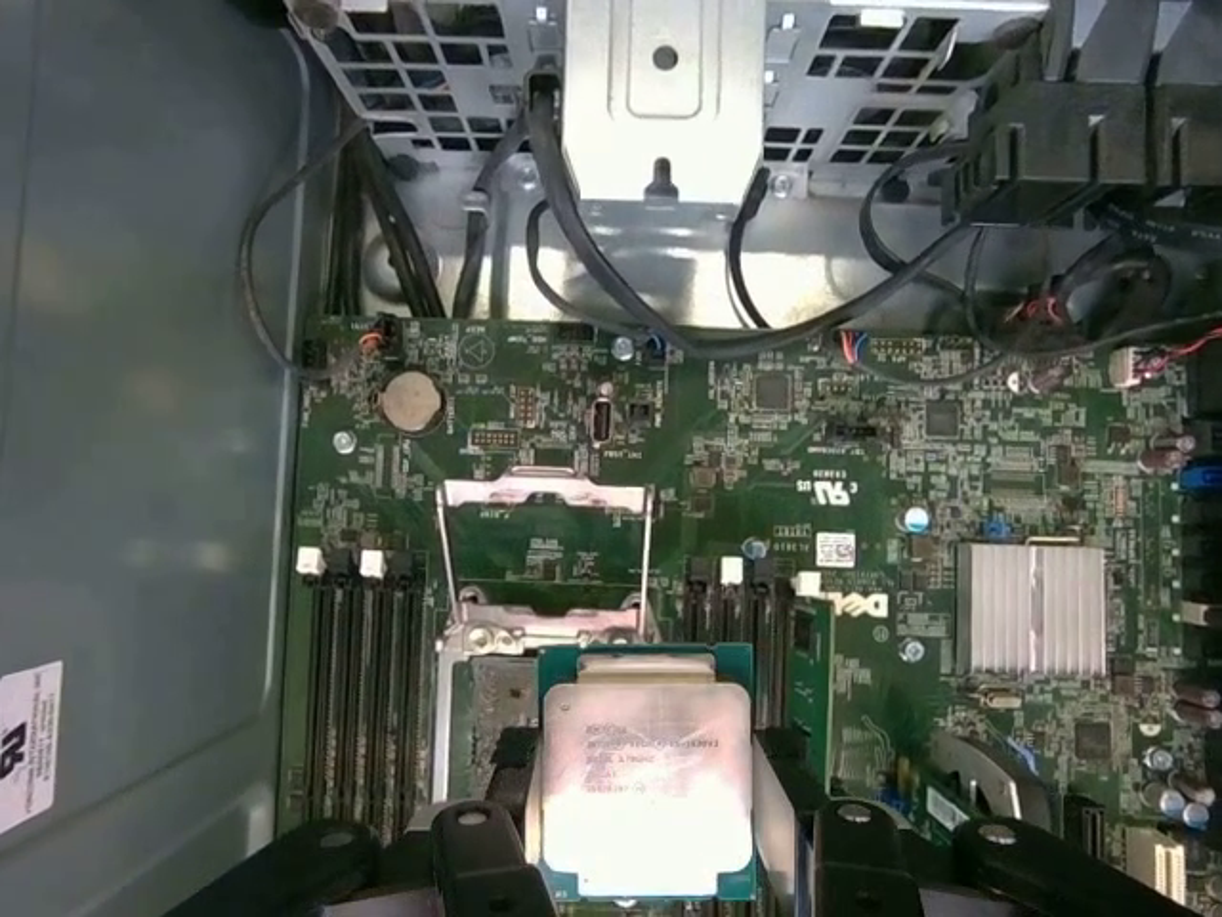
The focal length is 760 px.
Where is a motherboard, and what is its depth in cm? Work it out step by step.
Location: (833, 516)
Endpoints: (298, 572), (1177, 607)
Span in the image = √((1177 − 298)² + (607 − 572)²) = 880 px
Actual span ≈ 29.1 cm
Depth = focal length × actual span / span in the image = 760 × 29.1 / 880 = 25.1 cm
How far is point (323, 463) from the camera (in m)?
0.260
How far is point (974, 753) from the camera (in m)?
0.205
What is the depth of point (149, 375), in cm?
17.8
